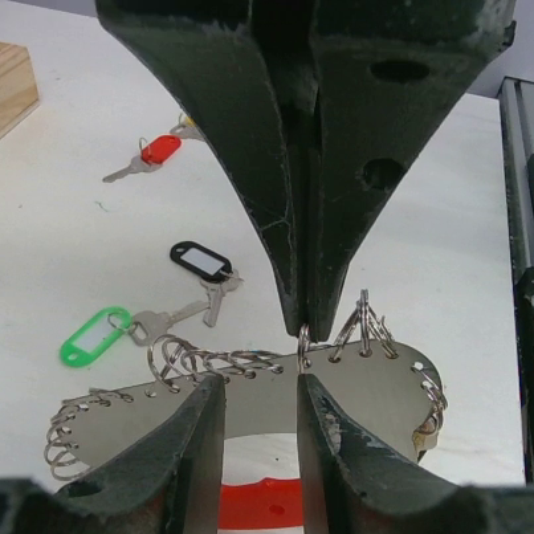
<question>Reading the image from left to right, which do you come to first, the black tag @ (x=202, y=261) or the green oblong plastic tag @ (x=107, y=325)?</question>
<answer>the green oblong plastic tag</answer>
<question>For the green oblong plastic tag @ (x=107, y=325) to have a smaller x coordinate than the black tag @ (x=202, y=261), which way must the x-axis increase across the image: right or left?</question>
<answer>right</answer>
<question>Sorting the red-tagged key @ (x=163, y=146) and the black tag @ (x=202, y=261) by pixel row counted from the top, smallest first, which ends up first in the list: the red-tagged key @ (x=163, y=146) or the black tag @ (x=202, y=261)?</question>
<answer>the red-tagged key</answer>
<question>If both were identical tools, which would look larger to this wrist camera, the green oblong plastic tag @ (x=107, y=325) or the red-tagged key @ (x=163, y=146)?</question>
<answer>the green oblong plastic tag</answer>
